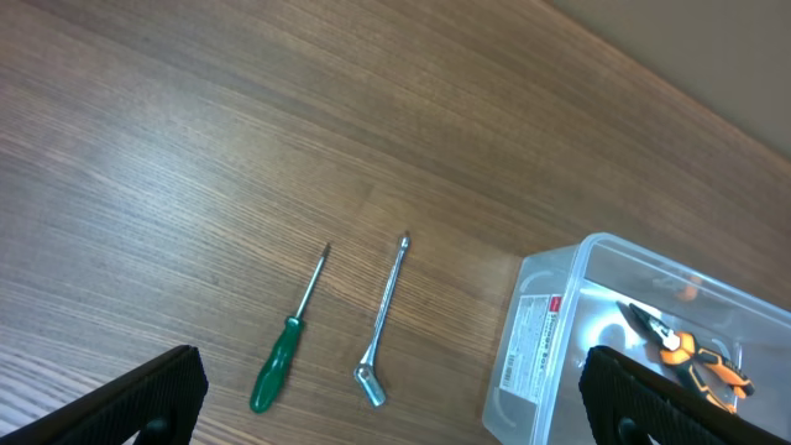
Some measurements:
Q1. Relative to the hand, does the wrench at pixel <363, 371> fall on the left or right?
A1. Left

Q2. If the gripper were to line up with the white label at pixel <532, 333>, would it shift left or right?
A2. Right

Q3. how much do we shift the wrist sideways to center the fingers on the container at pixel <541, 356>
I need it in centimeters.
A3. Right: 10.6 centimeters

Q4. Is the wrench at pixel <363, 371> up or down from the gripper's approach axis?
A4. Down

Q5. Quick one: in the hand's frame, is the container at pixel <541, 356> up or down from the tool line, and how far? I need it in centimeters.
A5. Down: 14.1 centimeters

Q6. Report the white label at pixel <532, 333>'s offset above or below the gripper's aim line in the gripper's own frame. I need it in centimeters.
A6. Down: 14.3 centimeters

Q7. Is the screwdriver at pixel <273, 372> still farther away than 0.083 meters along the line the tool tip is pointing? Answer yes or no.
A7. Yes

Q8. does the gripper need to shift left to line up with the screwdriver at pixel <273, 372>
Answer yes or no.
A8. Yes

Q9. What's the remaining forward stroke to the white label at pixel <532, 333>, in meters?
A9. 0.174 meters

